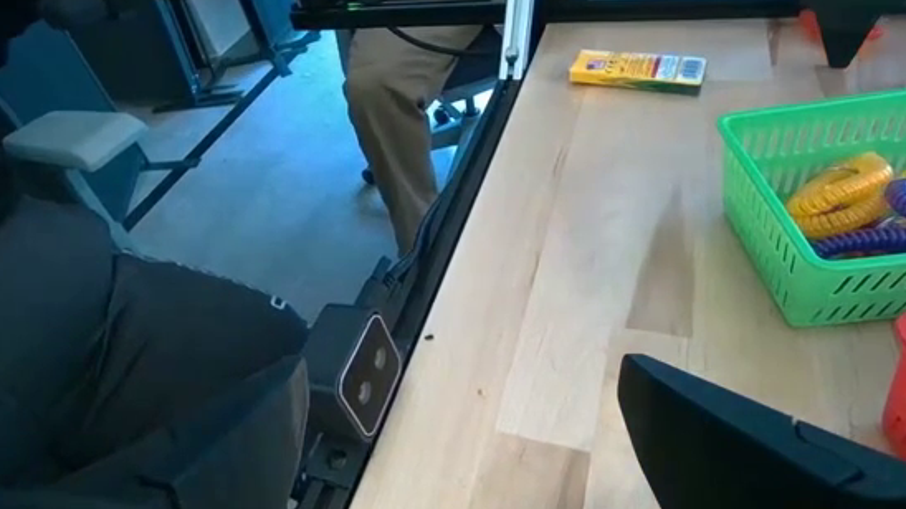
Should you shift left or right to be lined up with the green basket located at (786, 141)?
Right, no doubt.
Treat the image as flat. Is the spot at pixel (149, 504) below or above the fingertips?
The spot at pixel (149, 504) appears below the fingertips in the image.
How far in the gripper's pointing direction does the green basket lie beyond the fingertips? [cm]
The green basket: 19.4 centimeters.
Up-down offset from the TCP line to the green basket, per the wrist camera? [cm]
Approximately 2.7 centimeters up.
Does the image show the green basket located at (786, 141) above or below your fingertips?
The green basket located at (786, 141) appears above the fingertips in the image.
